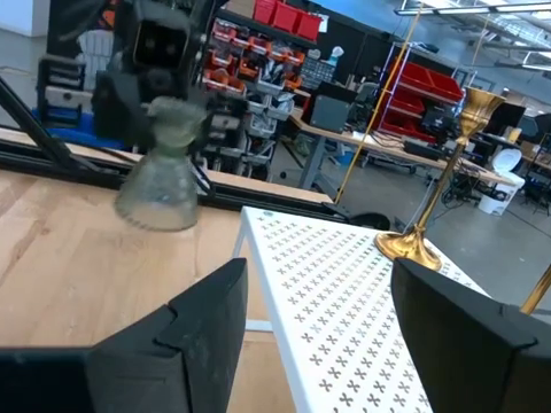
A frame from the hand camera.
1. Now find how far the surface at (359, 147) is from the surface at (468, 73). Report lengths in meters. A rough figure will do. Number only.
3.5
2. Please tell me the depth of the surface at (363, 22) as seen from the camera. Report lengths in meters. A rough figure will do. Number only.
4.4
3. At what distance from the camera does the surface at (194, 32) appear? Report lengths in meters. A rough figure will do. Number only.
0.3
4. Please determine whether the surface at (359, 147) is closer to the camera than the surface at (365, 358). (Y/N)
N
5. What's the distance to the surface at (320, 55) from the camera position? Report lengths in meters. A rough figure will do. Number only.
4.4
